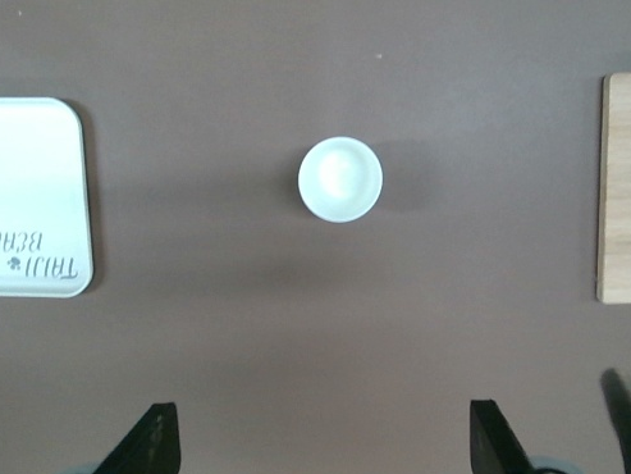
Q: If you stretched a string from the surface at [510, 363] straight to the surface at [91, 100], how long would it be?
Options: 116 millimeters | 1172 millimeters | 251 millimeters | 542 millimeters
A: 542 millimeters
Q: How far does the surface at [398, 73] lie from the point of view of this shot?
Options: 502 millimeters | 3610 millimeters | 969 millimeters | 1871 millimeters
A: 502 millimeters
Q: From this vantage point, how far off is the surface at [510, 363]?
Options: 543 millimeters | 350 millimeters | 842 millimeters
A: 543 millimeters
